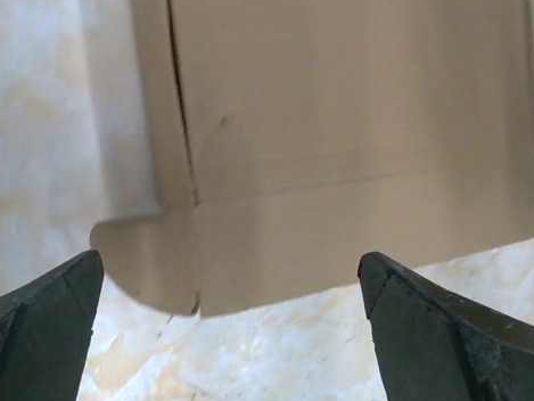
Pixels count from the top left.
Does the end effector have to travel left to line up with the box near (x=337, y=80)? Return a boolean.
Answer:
false
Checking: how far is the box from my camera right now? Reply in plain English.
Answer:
Depth: 0.241 m.
